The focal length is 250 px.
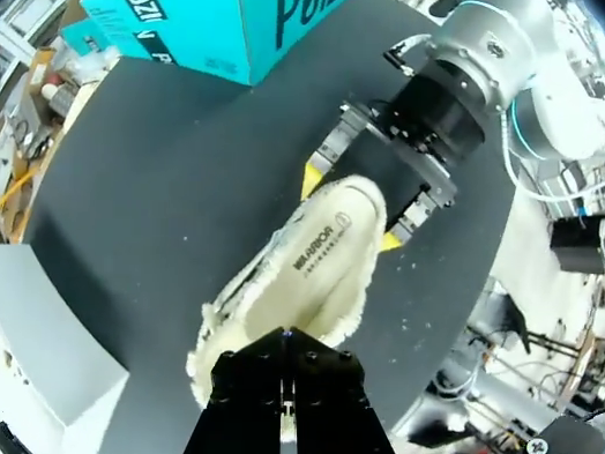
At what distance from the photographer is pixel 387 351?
10.32 inches

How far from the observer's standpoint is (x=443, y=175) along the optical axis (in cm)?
19.5

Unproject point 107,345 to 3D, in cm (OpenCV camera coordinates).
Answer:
(-25.4, 15.3, 21.5)

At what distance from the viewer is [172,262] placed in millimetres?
238

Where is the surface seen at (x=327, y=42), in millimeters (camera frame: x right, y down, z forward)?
(41, -271, 281)

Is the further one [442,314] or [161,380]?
[442,314]

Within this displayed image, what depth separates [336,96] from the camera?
275 mm

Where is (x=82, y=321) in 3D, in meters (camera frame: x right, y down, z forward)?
(-0.298, 0.124, 0.211)

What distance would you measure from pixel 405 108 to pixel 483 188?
0.791ft

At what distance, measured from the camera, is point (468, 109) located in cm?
13.8

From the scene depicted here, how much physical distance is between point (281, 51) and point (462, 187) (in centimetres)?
30.5

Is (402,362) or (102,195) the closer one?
(102,195)

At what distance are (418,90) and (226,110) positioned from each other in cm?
20.8

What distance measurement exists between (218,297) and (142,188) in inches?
6.14

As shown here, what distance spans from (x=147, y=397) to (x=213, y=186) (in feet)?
0.96

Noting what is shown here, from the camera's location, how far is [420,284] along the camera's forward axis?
27.3 centimetres

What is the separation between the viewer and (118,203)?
0.23 m

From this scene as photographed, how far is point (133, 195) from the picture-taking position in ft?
0.78

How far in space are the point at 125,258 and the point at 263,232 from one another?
0.17 meters

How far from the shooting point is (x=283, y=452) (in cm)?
23.3

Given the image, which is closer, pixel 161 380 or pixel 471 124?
pixel 471 124
